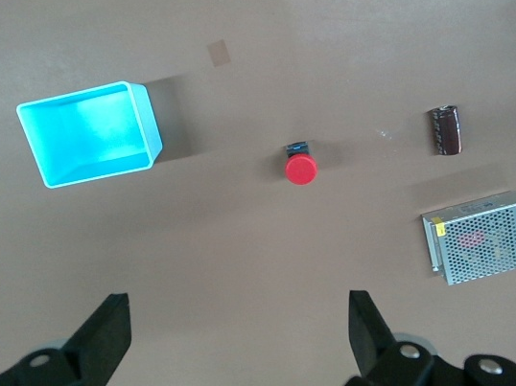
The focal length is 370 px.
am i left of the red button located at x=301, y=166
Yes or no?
Yes

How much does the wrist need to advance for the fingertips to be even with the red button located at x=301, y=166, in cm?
28.9 cm

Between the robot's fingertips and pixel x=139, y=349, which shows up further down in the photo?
Pixel x=139, y=349

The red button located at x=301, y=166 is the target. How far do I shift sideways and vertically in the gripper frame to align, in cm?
Right by 5.4 cm, up by 3.0 cm

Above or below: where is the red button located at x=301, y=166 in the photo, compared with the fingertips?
Above

